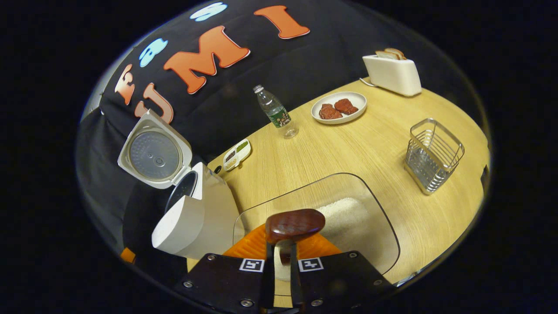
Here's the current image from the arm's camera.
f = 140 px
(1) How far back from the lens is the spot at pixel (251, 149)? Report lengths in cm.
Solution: 57.8 centimeters
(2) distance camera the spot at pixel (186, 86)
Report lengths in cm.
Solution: 46.6 centimeters
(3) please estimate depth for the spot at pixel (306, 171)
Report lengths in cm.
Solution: 33.4 centimeters
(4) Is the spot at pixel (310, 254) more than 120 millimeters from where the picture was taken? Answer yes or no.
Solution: No
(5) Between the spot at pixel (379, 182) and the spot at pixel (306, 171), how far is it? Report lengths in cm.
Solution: 17.2 centimeters
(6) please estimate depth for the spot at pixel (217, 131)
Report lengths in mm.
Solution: 686 millimeters
